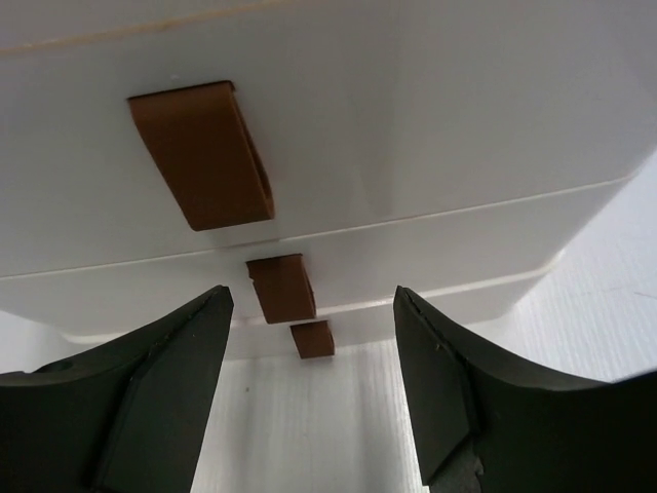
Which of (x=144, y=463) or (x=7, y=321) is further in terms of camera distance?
(x=7, y=321)

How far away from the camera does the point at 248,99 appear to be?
0.295ft

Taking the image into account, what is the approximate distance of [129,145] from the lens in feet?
0.320

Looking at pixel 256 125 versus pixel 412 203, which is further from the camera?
pixel 412 203

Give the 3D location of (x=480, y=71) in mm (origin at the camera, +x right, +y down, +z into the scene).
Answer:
(35, -41, 91)

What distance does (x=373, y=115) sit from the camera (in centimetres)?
9.8

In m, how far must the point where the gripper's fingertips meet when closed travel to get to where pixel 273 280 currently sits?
0.016

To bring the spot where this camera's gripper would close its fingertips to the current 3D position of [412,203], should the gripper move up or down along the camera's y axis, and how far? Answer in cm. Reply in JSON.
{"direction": "up", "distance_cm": 3.2}

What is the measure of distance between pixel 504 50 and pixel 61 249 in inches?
5.65

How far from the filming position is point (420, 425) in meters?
0.112

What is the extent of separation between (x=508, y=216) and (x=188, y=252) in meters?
0.116

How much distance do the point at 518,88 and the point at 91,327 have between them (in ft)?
0.675

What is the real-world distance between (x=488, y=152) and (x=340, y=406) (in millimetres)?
186

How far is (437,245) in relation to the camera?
15.9cm

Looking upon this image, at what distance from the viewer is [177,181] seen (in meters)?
0.095

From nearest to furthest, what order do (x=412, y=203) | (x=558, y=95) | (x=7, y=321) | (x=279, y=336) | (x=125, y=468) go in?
1. (x=125, y=468)
2. (x=558, y=95)
3. (x=412, y=203)
4. (x=279, y=336)
5. (x=7, y=321)

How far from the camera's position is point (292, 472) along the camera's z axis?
0.770 feet

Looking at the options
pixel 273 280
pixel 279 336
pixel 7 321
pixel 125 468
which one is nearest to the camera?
pixel 125 468

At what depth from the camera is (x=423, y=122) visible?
0.334ft

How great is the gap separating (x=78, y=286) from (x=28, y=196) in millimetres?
58

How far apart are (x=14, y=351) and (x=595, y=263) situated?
0.410 m

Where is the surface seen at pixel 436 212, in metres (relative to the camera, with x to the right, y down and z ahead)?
(0.037, -0.014, 0.137)

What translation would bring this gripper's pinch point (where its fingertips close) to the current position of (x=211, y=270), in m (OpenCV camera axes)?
(-0.039, -0.010, 0.007)

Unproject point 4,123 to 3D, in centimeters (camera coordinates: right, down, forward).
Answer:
(-7.3, -2.9, 9.0)

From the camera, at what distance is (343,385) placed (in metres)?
0.252

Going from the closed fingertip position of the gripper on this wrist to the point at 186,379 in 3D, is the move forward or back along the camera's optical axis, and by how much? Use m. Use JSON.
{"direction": "back", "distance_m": 0.043}
